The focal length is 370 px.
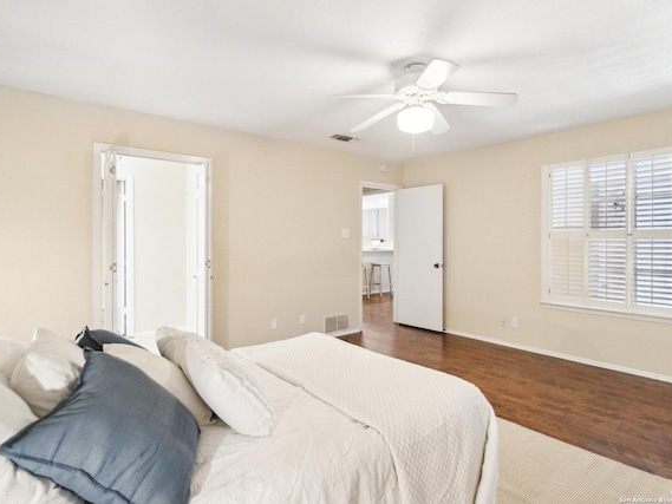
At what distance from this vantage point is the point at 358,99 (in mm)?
3261

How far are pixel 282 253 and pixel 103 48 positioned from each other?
265 cm

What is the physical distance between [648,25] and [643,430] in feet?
8.48

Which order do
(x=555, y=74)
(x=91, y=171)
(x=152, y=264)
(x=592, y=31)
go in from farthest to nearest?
(x=152, y=264), (x=91, y=171), (x=555, y=74), (x=592, y=31)

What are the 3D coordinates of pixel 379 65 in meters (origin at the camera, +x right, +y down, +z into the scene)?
(0.31, -1.30, 2.61)

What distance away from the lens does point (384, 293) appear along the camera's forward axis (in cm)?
904

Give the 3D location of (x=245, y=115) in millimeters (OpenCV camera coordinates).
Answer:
(-881, -1331, 3651)

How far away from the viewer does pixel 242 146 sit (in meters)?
4.23

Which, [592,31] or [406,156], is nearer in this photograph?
[592,31]

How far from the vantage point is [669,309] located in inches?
135

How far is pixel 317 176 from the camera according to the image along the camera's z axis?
16.0ft

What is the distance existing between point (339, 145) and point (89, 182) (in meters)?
2.78

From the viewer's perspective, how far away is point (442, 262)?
5.29 meters

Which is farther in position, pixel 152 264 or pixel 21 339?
pixel 152 264

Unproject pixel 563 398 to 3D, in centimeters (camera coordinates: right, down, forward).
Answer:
(189, 121, 307)

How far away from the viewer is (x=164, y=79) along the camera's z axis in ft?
9.43

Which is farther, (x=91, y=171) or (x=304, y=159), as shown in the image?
(x=304, y=159)

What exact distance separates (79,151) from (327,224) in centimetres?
276

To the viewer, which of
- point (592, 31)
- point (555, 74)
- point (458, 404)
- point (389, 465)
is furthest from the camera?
point (555, 74)

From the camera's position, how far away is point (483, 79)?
284 cm

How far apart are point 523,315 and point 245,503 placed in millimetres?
4230

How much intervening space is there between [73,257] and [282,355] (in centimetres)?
230

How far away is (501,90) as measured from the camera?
3.04m
